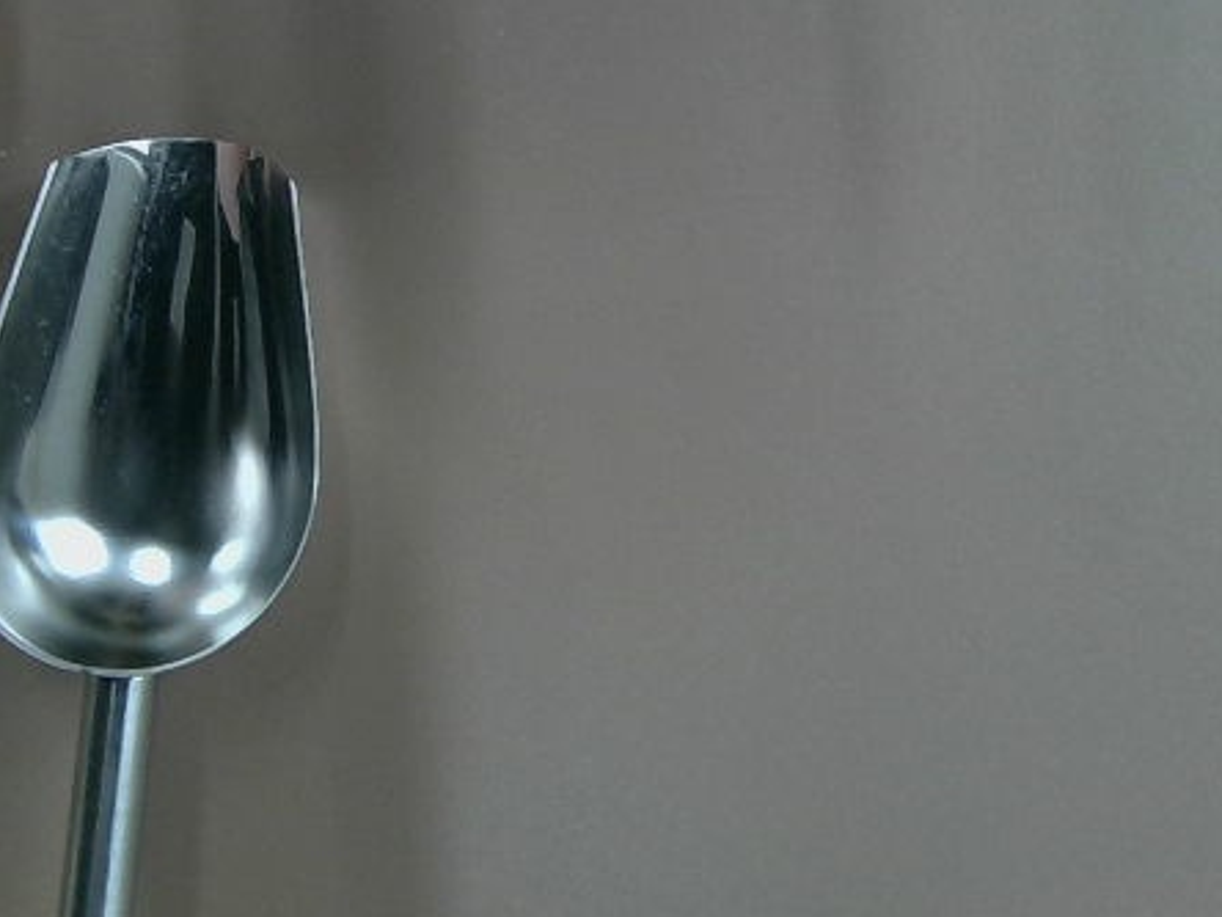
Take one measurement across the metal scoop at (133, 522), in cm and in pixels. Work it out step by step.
Real size: about 19.4 cm
Endpoints: (133, 141), (133, 852)
Size in the image = 852 - 141 = 711 px
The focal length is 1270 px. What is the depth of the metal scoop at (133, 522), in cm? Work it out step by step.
Distance from the camera = focal length * real size / size in the image = 1270 * 19.4 / 711 = 34.7 cm
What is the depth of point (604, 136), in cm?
37.2
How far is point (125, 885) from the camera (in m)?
0.332
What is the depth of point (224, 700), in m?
0.377
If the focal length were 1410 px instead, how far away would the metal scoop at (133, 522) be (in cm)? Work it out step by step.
Distance from the camera = focal length * real size / size in the image = 1410 * 19.4 / 711 = 38.5 cm
